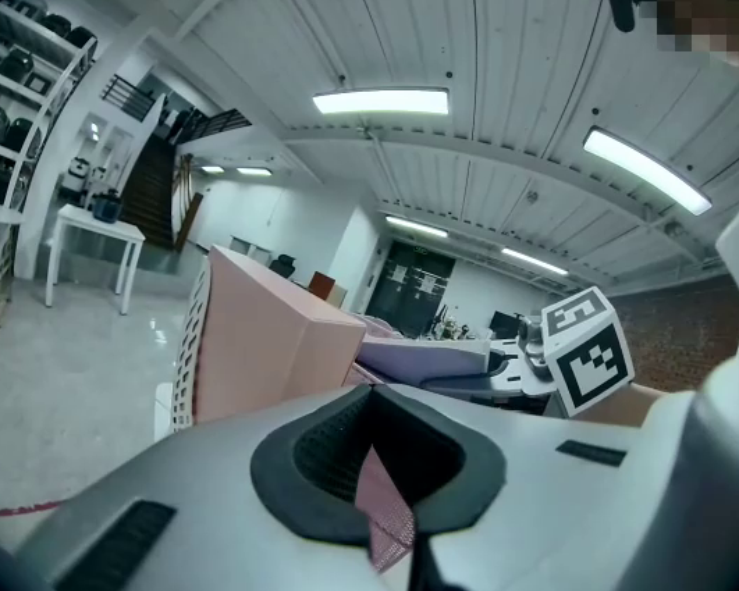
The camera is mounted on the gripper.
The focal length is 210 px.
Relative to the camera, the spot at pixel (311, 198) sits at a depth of 369 cm.
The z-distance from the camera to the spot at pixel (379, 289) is 474 cm.
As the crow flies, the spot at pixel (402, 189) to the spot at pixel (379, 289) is 223 cm.
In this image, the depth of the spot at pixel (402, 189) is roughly 336 cm.
